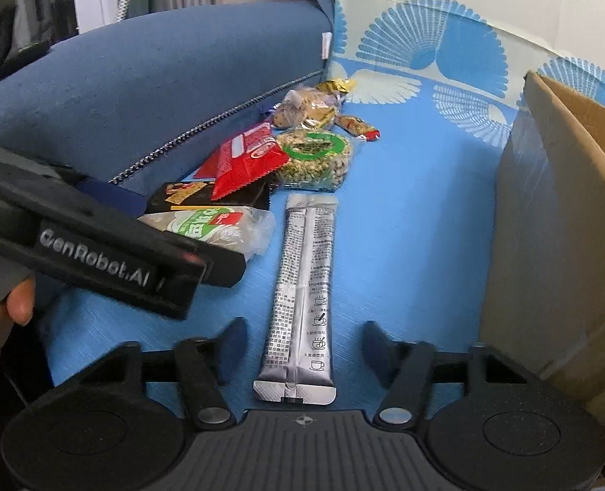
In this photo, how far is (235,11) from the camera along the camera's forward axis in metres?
0.306

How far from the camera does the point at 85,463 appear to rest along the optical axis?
0.111 feet

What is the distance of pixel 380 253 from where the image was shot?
8.38 inches

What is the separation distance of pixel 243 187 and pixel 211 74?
146 millimetres

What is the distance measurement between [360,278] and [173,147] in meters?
0.211

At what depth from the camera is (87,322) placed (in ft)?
0.548

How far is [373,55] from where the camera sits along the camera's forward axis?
0.476m

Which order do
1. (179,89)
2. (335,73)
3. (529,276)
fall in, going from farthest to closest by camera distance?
(335,73) → (179,89) → (529,276)

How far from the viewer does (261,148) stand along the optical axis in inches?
9.49

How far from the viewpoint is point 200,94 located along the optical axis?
27.5cm

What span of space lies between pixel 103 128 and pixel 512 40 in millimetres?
591

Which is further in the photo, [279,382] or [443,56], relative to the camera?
[443,56]

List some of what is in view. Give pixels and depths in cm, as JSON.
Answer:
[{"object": "box wall", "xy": [556, 241], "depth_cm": 9.5}, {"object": "silver sachet", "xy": [304, 291], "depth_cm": 17.9}]

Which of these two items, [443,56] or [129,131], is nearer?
[129,131]

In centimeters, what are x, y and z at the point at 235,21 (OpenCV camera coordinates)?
(-8.1, -26.9, 29.2)

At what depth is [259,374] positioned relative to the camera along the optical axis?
0.147 m

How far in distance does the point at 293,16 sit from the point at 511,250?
17.70 inches

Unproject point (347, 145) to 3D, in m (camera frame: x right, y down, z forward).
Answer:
(0.041, -0.093, 0.275)
